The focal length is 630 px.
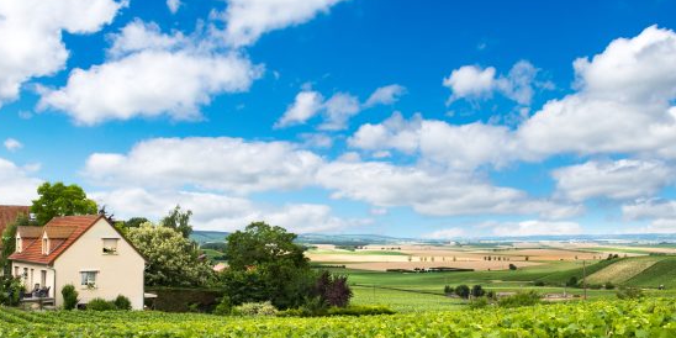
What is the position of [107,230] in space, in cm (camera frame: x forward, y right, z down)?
(5248, -1934, 514)

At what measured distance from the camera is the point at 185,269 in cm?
6453

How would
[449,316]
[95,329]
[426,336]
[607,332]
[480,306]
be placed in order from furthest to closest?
[480,306] → [449,316] → [95,329] → [426,336] → [607,332]

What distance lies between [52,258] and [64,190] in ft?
103

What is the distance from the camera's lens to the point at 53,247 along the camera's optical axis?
51417 millimetres

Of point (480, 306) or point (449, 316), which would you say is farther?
point (480, 306)

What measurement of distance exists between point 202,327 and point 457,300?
60.6 meters

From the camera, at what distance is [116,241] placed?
5273 centimetres

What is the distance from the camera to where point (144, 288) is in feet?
191

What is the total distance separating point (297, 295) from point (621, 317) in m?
46.4

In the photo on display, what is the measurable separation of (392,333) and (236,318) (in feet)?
104

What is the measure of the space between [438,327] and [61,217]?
54.4m

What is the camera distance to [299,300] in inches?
2243

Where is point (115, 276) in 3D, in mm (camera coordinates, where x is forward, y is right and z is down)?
(51869, -18510, 8974)

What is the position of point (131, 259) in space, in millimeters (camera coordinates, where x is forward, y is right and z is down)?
(52821, -17486, 7675)

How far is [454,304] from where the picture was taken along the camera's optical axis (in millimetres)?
69927

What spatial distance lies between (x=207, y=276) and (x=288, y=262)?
10406 millimetres

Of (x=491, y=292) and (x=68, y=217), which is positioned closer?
(x=68, y=217)

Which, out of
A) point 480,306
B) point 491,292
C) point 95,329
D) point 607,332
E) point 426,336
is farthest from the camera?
point 491,292

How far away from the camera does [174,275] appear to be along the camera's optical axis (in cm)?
6371

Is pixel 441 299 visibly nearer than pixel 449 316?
No

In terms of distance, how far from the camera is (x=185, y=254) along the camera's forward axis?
216 feet

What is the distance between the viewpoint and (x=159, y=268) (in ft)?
207
